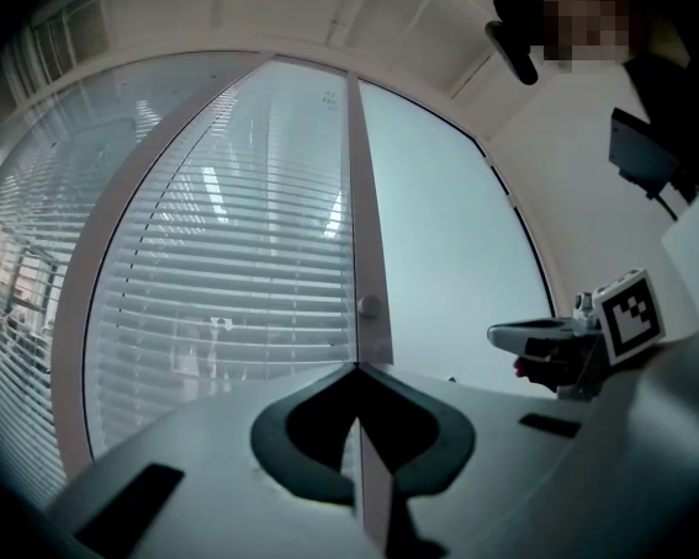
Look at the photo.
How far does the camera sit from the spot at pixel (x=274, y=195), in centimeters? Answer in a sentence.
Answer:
I'd say 28 cm.
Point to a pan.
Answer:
I can't answer that: there isn't a pan in the photo.
